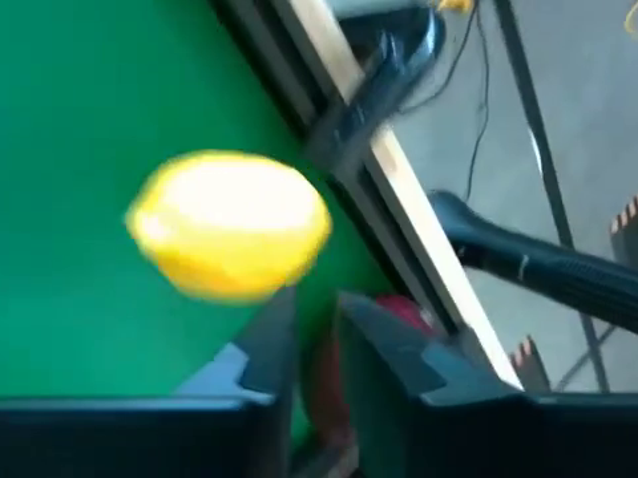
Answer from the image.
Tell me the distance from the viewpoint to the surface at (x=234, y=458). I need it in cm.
3.5 cm
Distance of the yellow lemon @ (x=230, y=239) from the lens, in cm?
14.3 cm
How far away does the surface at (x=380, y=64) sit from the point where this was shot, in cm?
17.9 cm
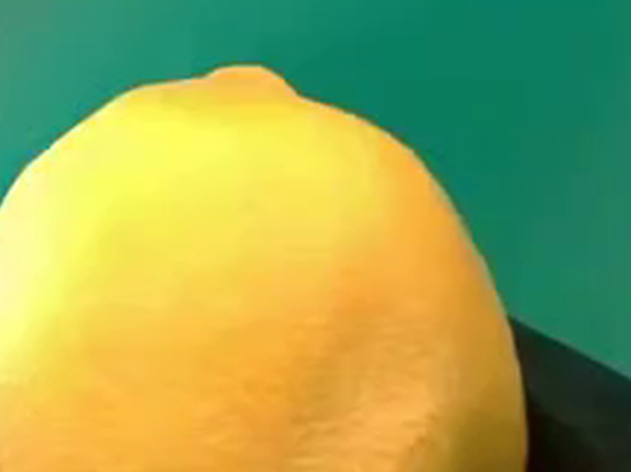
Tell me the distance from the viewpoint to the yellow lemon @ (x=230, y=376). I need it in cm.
7.1 cm
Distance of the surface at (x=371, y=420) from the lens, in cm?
7.2 cm
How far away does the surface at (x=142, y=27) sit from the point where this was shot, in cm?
28.2 cm
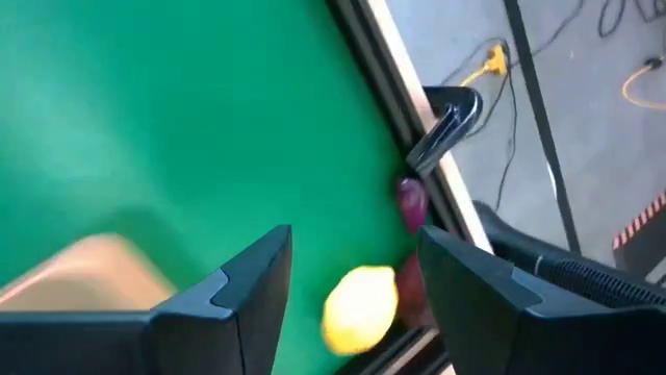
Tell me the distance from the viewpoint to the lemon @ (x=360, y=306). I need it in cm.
25.5 cm
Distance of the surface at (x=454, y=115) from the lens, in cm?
25.9 cm
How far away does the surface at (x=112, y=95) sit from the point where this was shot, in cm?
19.5 cm
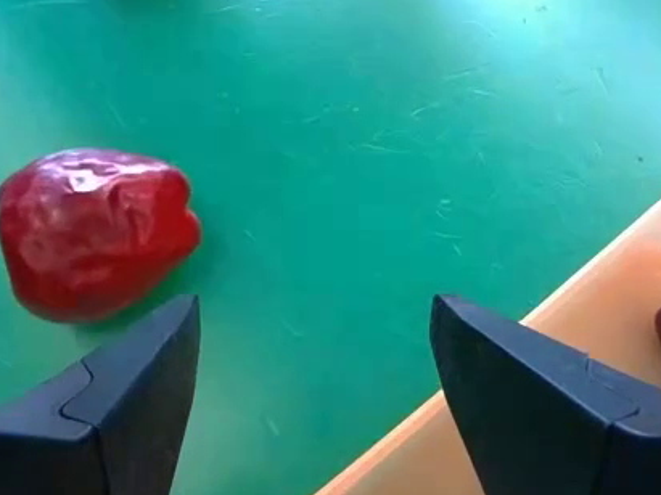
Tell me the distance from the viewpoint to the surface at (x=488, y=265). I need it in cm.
26.7 cm
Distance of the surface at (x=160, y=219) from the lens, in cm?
21.7 cm
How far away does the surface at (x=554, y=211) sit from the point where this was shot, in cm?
28.1 cm
